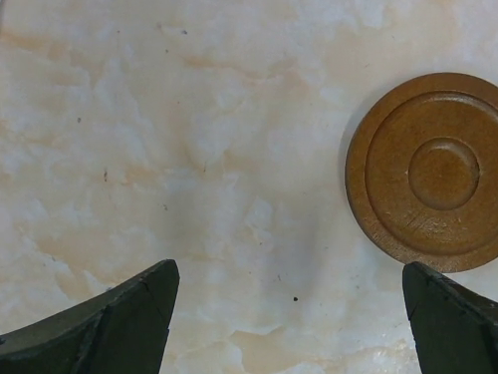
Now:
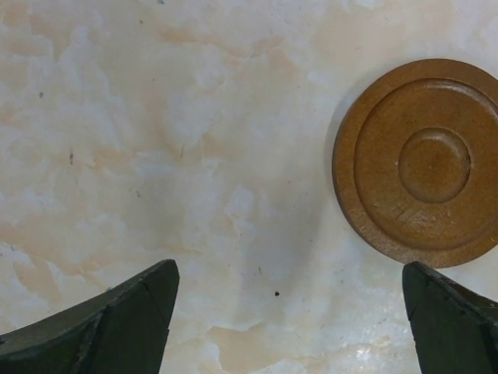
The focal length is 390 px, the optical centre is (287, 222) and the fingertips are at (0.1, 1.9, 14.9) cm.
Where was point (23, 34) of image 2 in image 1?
[63, 67]
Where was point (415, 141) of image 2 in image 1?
[424, 151]
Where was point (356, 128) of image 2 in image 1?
[366, 140]
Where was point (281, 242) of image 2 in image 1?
[298, 250]
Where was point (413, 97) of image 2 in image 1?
[421, 109]
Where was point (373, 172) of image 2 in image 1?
[384, 182]
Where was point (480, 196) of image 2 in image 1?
[490, 202]
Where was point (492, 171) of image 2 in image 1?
out of view
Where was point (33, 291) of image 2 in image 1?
[71, 298]
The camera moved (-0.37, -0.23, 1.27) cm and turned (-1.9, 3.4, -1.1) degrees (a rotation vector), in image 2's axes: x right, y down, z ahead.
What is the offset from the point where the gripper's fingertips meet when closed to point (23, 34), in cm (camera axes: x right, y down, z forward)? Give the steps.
In image 1: (63, 67)
Lens distortion: small
Without the rotation = (63, 67) rotated by (1.9, -3.4, 1.1) degrees = (31, 41)
Parallax in x = 31 - 23 = 8 px, too small to triangulate
Depth ≈ 19.3 cm
Right of the camera ≈ -13.3 cm
Down from the camera ≈ -9.4 cm
Offset = (right, down, depth) - fingertips = (-13.3, -9.4, 19.3) - (0.1, 1.9, 14.9) = (-13.4, -11.3, 4.4) cm
Between the fingers? no
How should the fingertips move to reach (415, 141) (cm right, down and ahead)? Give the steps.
In image 1: (424, 151)
Lens distortion: small
Without the rotation = (424, 151) rotated by (1.9, -3.4, 1.1) degrees = (401, 141)
Parallax in x = 401 - 415 = -14 px
Pixels from centre = 401 - 287 = 114 px
Depth = (focal length × move right - pixels from centre × move ahead) / parallax = (390 × (-0.37) - 114 × 1.27) / (-14) = (-144.3 - 144.78) / (-14) = -289.08 / (-14) = 20.6 cm
Right of the camera = (x - centre x) × depth / focal length = (415 - 287) × 20.6 / 390 = 6.8 cm
Down from the camera = (y - centre y) × depth / focal length = (141 - 222) × 20.6 / 390 = -4.3 cm
Offset = (right, down, depth) - fingertips = (6.8, -4.3, 20.6) - (0.1, 1.9, 14.9) = (6.7, -6.2, 5.7) cm
Between the fingers? no
